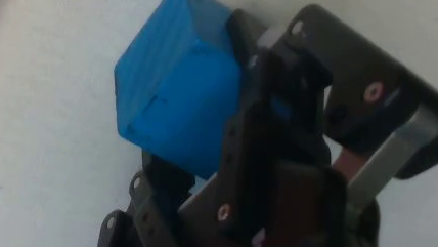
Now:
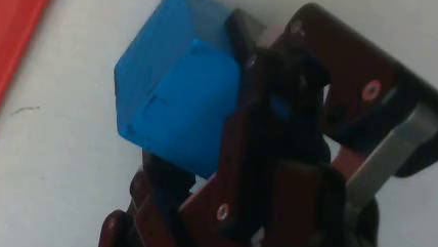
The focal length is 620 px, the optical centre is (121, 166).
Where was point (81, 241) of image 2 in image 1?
out of view
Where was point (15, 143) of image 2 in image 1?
out of view
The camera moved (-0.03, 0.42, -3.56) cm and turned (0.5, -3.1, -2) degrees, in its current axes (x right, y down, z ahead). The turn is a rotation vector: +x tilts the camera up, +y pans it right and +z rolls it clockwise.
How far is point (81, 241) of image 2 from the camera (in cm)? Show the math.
Same point in image 1: out of view, so can't triangulate
Depth ≈ 37.0 cm
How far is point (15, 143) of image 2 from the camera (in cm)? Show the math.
Same point in image 1: out of view, so can't triangulate
Depth ≈ 32.6 cm
